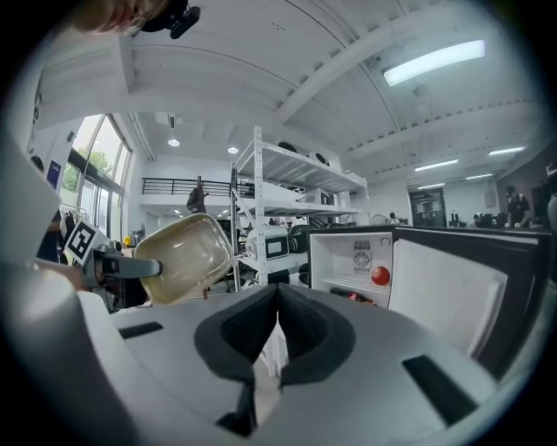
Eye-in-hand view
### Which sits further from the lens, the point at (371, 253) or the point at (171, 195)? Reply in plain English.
Of the point at (171, 195) and the point at (371, 253), the one farther from the camera is the point at (171, 195).

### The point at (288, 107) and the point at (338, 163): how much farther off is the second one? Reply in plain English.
Compared with the point at (288, 107), the point at (338, 163) is farther from the lens by 92 centimetres.

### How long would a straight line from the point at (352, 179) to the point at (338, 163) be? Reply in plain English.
From the point at (352, 179) to the point at (338, 163) it is 90 centimetres.

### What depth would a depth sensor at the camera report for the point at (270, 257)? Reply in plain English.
The camera sees the point at (270, 257) at a depth of 96 centimetres.

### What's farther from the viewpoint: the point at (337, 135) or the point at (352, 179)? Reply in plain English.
Between the point at (337, 135) and the point at (352, 179), the object deeper in the scene is the point at (337, 135).

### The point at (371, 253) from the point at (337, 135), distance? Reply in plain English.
The vector from the point at (371, 253) to the point at (337, 135) has a length of 242 centimetres.

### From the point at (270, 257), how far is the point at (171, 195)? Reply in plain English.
The distance separating the point at (270, 257) and the point at (171, 195) is roughly 629 centimetres.

